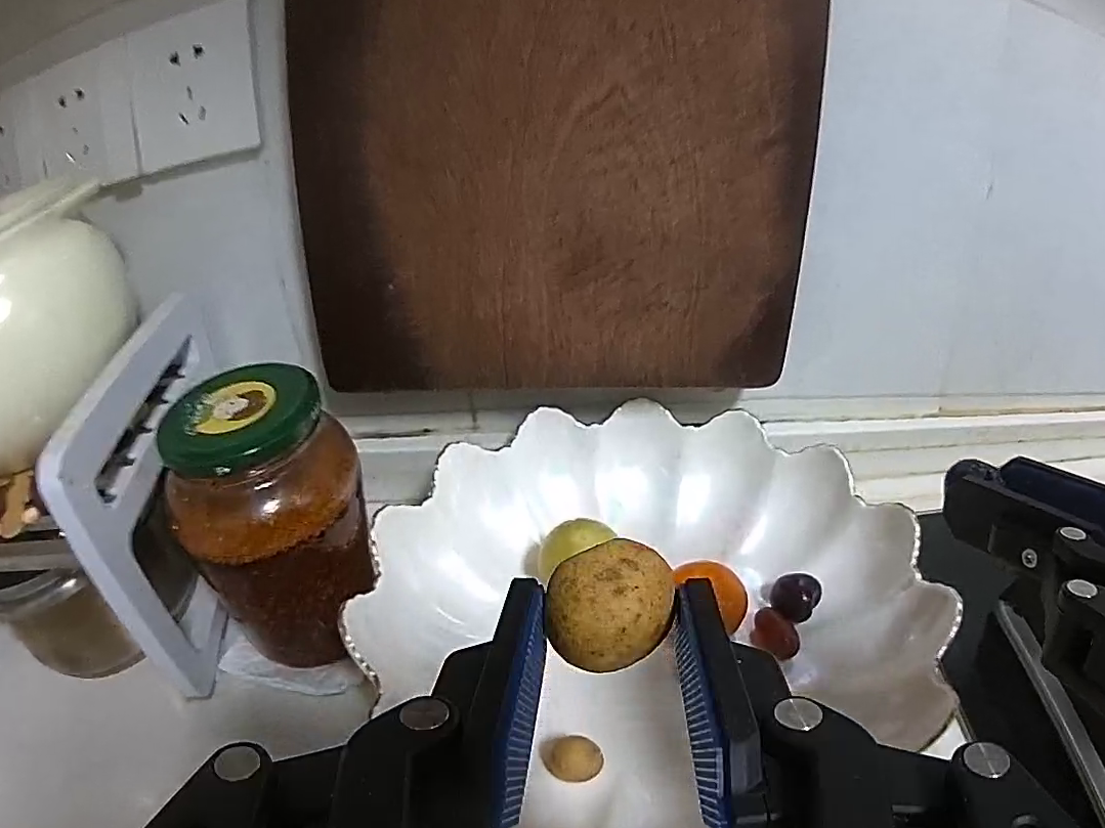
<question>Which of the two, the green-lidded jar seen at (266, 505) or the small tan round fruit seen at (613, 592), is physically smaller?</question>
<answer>the small tan round fruit</answer>
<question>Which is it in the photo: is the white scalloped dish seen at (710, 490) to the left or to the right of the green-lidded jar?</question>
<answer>right</answer>
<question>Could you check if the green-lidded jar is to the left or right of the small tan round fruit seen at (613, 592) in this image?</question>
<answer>left</answer>
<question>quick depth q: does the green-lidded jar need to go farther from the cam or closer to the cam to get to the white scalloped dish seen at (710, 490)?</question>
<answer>farther</answer>
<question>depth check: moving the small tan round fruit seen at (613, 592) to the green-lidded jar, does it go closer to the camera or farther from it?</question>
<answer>farther</answer>
